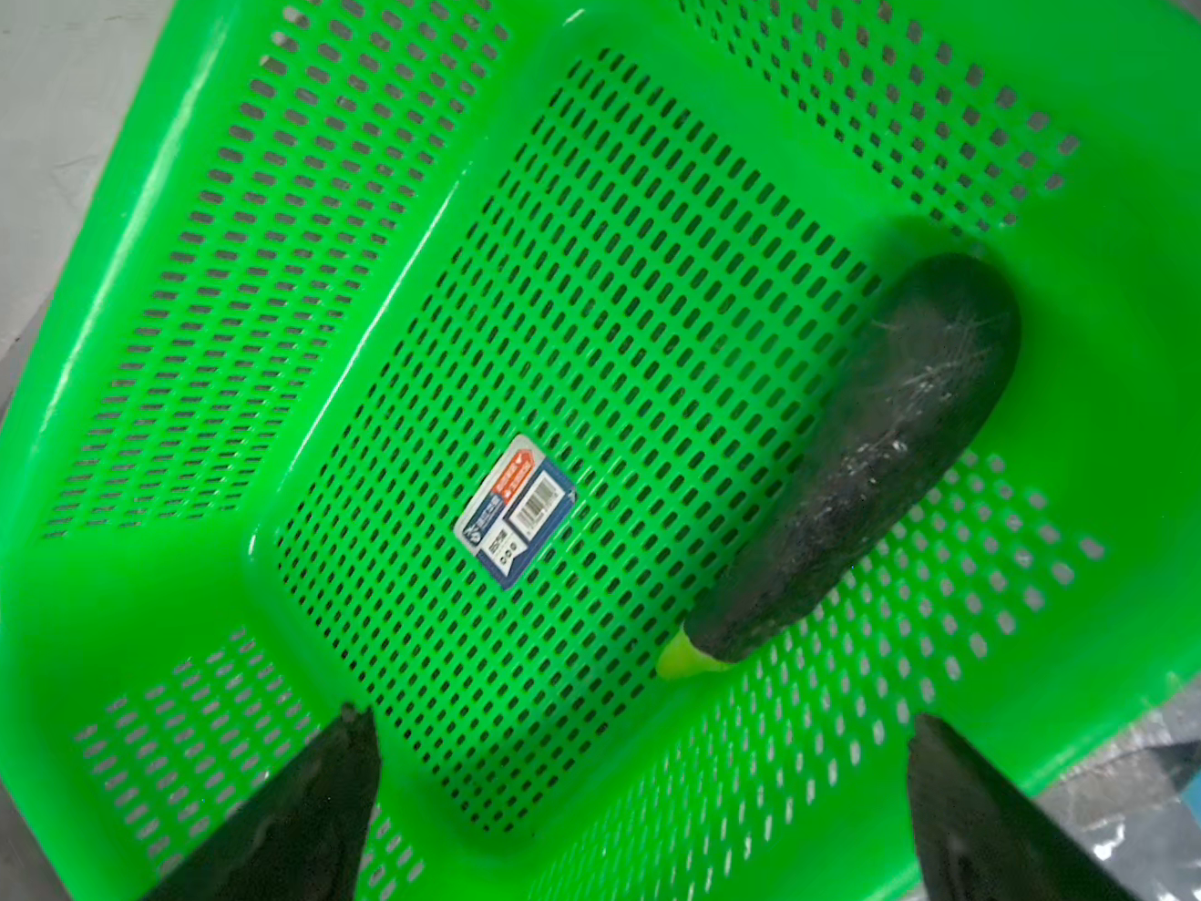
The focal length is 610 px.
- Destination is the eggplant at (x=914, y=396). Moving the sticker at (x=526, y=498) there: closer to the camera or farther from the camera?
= closer
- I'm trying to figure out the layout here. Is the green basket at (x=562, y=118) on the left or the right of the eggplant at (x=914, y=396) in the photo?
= left
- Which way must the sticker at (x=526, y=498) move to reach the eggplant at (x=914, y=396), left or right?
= right
